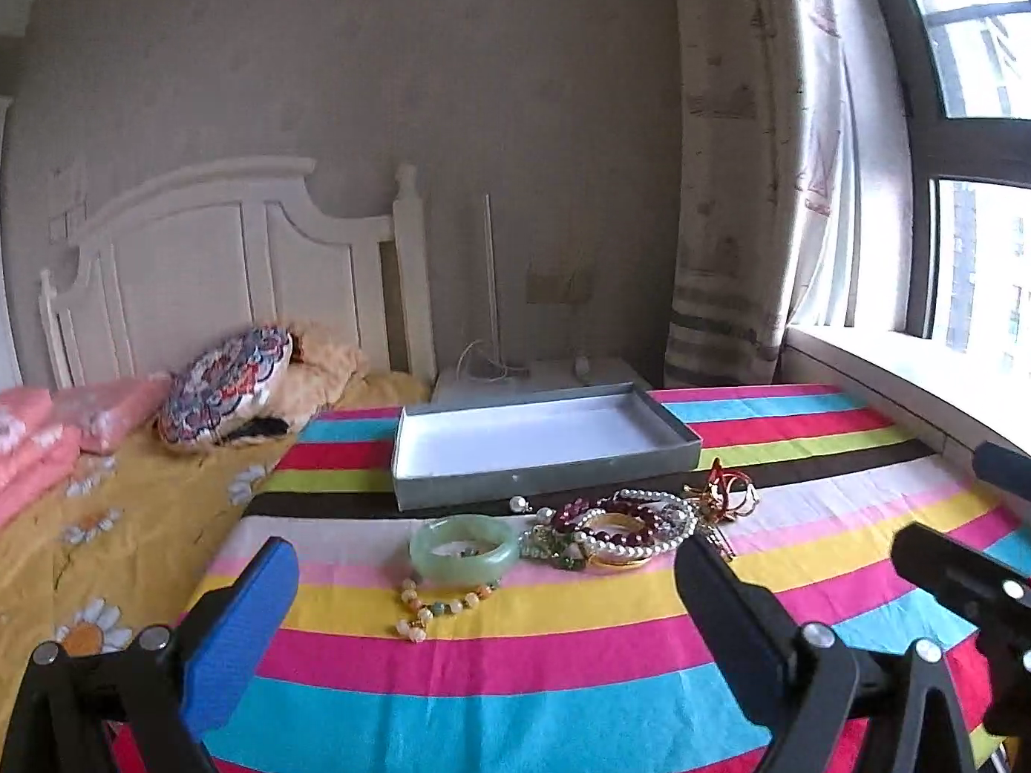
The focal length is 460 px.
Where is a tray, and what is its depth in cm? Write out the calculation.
Position in the image: (589, 435)
Edge pixels: (393, 460), (689, 428)
Span in the image = sqrt((689 - 393)**2 + (460 - 428)**2) = 298 px
Real span ~ 30.4 cm
Distance = focal length * real span / span in the image = 460 * 30.4 / 298 = 46.9 cm
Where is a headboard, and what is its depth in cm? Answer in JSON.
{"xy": [218, 247], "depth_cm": 108.6}
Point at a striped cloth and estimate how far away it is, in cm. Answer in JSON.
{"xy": [564, 734], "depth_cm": 19.2}
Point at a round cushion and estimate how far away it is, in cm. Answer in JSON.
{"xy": [226, 388], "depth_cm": 82.0}
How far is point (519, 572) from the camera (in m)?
0.312
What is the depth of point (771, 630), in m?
0.065
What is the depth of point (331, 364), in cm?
107.4
